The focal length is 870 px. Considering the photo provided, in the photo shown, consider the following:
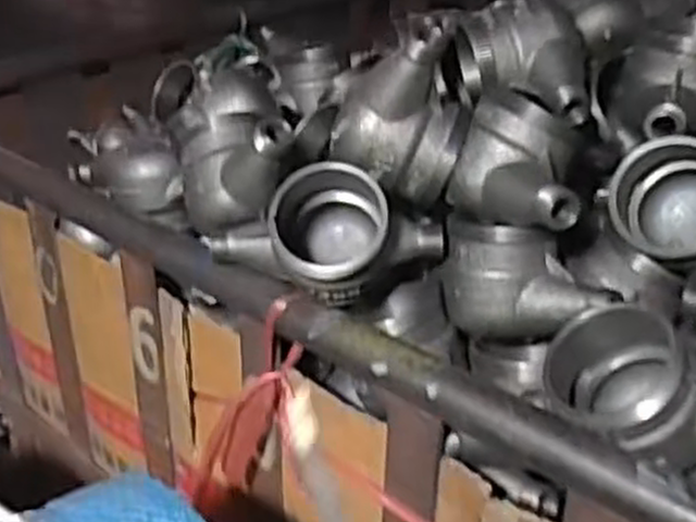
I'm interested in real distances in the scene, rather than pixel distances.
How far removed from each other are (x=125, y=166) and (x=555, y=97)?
1.149ft

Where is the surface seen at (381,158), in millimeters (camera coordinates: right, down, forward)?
(22, -69, 574)

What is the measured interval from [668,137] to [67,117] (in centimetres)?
75.9

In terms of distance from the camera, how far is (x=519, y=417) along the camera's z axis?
49.1cm

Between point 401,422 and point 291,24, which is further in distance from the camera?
point 291,24

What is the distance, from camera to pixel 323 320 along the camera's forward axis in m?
0.57

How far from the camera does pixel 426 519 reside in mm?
577

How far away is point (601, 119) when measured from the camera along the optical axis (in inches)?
25.79

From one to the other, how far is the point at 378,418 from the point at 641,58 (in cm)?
31.5

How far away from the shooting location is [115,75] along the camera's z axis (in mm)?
1133

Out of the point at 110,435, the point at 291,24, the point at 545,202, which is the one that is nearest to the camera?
the point at 545,202

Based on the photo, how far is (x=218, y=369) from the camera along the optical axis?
2.243ft

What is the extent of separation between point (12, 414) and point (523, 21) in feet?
2.46

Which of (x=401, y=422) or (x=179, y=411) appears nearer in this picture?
(x=401, y=422)

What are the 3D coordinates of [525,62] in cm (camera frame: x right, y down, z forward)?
(12.8, -14.4, 62.5)

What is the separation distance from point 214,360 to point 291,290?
0.12m

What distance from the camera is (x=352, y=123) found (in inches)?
22.74

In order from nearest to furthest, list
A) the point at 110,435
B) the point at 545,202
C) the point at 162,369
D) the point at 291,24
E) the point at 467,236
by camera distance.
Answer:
the point at 545,202
the point at 467,236
the point at 162,369
the point at 110,435
the point at 291,24

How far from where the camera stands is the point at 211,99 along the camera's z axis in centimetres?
71.3

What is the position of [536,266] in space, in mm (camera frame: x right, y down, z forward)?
(126, 4, 584)

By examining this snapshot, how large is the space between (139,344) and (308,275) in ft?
0.75

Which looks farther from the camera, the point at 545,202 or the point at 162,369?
the point at 162,369

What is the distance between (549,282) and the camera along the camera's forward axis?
58.3 cm
